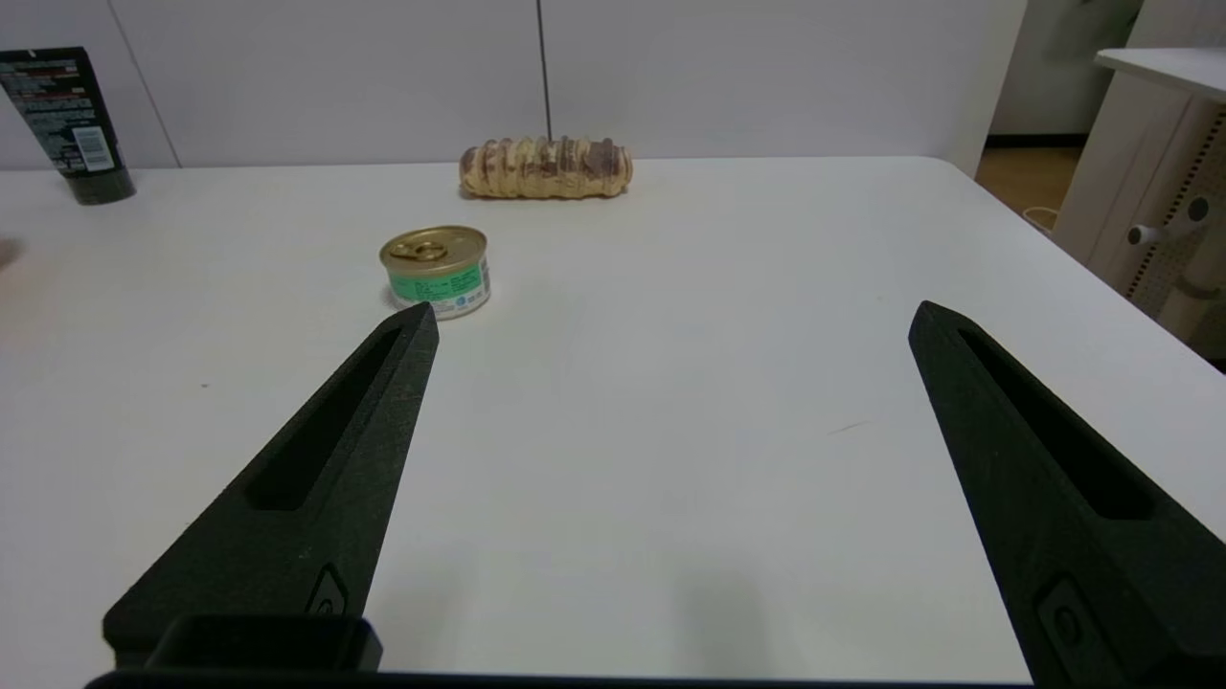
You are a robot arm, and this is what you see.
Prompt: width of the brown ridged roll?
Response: Around 53 mm

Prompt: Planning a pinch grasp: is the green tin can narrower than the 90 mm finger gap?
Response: Yes

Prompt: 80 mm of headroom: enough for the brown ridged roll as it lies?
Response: Yes

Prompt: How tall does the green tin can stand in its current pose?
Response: Around 39 mm

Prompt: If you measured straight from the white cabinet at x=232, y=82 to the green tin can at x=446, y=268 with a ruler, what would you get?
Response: Around 421 mm

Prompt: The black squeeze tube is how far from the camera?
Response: Around 533 mm

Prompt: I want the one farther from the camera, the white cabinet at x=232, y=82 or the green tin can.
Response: The white cabinet

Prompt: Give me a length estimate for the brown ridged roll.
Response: Around 152 mm

